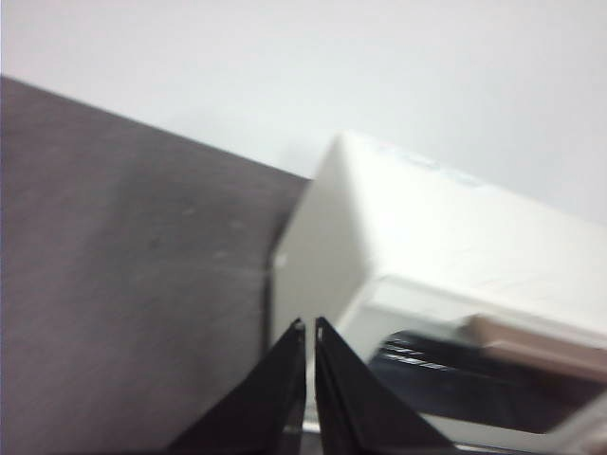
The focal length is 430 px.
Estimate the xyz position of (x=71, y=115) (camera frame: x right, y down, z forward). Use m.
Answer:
(-0.344, -0.163, 0.623)

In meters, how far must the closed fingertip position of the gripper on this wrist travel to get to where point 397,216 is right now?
0.210

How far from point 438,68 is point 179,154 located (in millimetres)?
417

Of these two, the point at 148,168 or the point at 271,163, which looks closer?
the point at 148,168

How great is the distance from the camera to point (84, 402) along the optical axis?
0.329 meters

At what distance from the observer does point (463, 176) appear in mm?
458

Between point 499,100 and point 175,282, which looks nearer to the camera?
point 175,282

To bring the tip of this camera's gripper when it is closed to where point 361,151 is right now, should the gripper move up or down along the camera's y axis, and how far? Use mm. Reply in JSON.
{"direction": "up", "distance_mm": 100}

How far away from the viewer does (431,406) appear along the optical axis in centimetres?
36.0

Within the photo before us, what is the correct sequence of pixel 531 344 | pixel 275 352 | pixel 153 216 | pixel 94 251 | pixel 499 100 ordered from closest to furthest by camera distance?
pixel 275 352
pixel 531 344
pixel 94 251
pixel 153 216
pixel 499 100

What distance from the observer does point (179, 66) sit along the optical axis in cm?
63.5

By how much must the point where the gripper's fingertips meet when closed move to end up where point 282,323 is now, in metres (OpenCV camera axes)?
(-0.027, 0.058, 0.270)

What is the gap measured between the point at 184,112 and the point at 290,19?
0.711 feet

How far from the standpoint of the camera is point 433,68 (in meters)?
0.659

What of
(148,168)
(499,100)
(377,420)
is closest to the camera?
(377,420)

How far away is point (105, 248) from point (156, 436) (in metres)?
0.211

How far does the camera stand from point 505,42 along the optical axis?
64.0cm

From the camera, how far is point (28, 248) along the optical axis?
41.7cm

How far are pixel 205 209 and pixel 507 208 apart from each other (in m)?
0.370

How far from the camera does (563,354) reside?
28.6 cm

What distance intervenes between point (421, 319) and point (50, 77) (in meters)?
0.637

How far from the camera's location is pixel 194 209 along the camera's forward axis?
57.1 cm

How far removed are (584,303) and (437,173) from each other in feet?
0.564

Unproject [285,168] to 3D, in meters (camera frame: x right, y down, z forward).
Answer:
(-0.045, -0.105, 0.755)

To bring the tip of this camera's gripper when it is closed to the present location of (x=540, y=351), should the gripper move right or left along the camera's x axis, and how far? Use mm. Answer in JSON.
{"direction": "right", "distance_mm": 145}

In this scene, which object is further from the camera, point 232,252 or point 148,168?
point 148,168

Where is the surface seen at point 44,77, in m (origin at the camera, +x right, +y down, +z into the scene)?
(-0.390, -0.221, 0.633)
